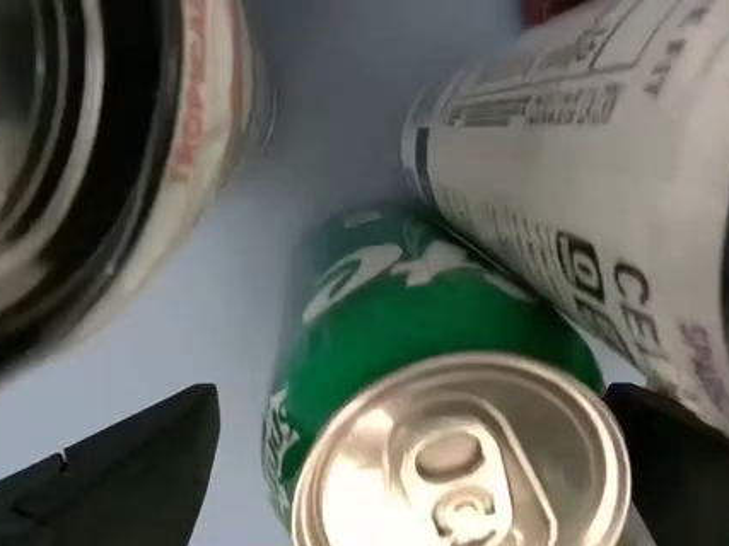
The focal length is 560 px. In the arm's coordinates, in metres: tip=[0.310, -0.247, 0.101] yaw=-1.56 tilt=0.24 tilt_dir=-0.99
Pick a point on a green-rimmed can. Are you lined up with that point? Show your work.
Green-rimmed can: at (446, 463)
Going straight down, the gripper lands at: (413, 408)
Offset right in the image ≈ -0.003 m
Offset up in the image ≈ 0.001 m
Image right, in the arm's axes = (cos(yaw), sin(yaw)) = (cos(-1.56), sin(-1.56)) = (0.011, -1.000)
Image up, in the arm's axes = (-sin(yaw), cos(yaw)) = (1.000, 0.011)
Move = offset right × image right + offset up × image up = -0.003 × (0.011, -1.000) + 0.001 × (1.000, 0.011) = (0.001, 0.003) m
Goal = tip + move = (0.310, -0.247) + (0.001, 0.003) = (0.311, -0.244) m
Distance to move = √(0.001² + 0.003²) = 0.003 m
Lined up (within 0.02 m)? 0.003 < 0.02, so yes
